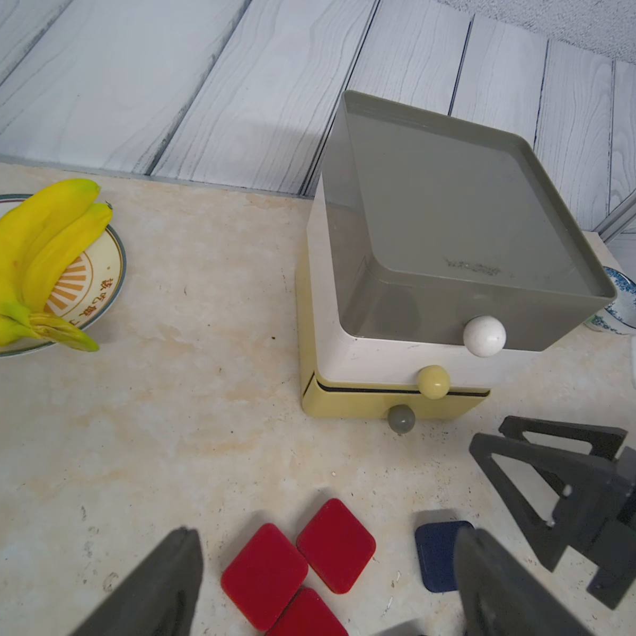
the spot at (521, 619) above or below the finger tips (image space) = below
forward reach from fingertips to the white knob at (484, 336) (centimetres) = 16.1
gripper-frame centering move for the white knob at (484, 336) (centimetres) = right by 11.6; down by 2.5
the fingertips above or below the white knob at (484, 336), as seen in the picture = below
